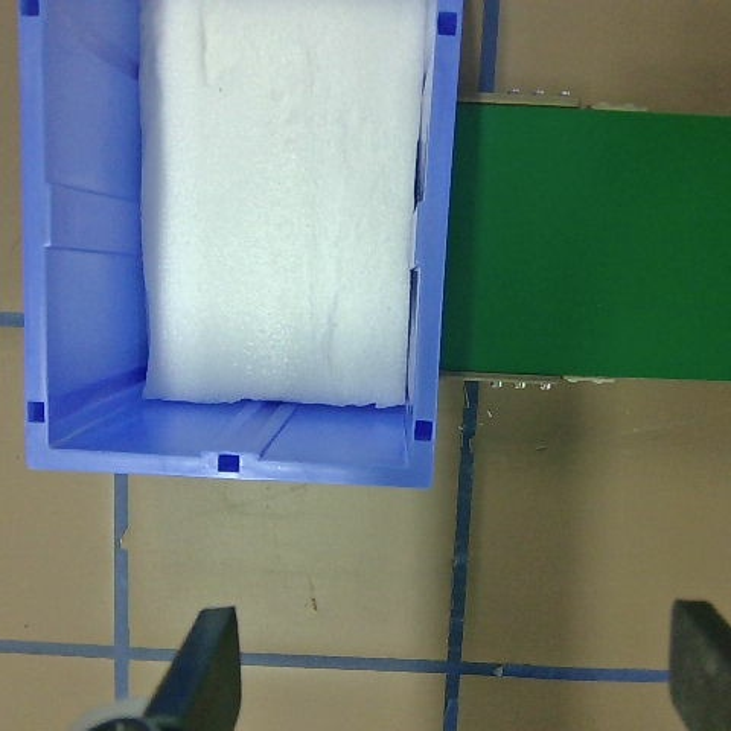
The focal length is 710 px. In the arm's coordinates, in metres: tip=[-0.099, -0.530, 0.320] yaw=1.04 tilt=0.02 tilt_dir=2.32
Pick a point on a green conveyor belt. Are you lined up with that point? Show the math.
Green conveyor belt: at (625, 244)
Where the gripper would land: (420, 449)
Error right in the image ≈ 0.119 m
Error up in the image ≈ 0.103 m
Image right, in the arm's axes = (cos(yaw), sin(yaw)) = (cos(1.04), sin(1.04)) = (0.506, 0.862)
Image up, in the arm's axes = (-sin(yaw), cos(yaw)) = (-0.862, 0.506)
Move = error right × image right + error up × image up = 0.119 × (0.506, 0.862) + 0.103 × (-0.862, 0.506) = (-0.029, 0.155) m
Target = tip + move = (-0.099, -0.530) + (-0.029, 0.155) = (-0.128, -0.375) m
Distance to move = √((-0.029)² + 0.155²) = 0.158 m
Lined up (within 0.02 m)? 0.158 ≥ 0.02, so no
